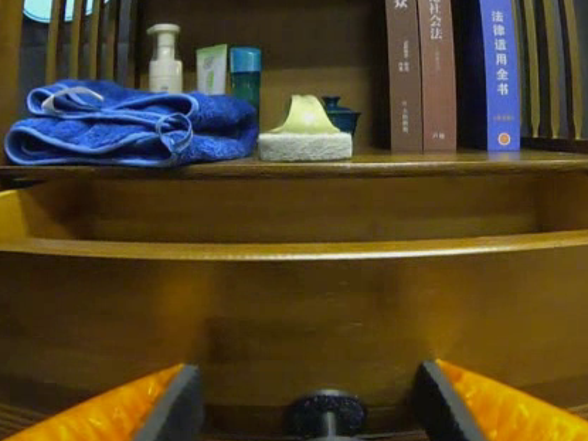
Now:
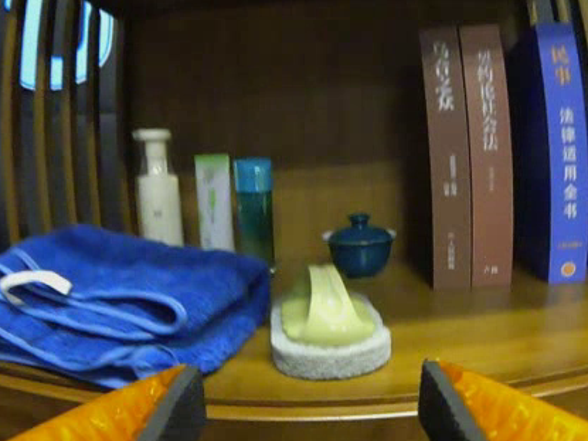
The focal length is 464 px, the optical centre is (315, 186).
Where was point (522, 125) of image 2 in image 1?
[464, 31]
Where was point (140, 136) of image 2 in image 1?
[154, 30]
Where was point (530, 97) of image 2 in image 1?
[470, 7]
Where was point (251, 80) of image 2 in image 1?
[245, 0]
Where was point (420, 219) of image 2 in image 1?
[380, 103]
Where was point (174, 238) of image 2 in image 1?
hidden
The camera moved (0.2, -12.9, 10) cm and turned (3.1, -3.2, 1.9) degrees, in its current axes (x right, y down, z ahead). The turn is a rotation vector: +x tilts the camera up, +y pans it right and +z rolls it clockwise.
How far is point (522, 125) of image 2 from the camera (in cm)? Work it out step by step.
Same point in image 1: (464, 31)
Lens distortion: too large to triangulate
Depth ≈ 42.6 cm
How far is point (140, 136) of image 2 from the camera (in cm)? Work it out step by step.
Same point in image 1: (154, 30)
Lens distortion: too large to triangulate
Depth ≈ 45.1 cm
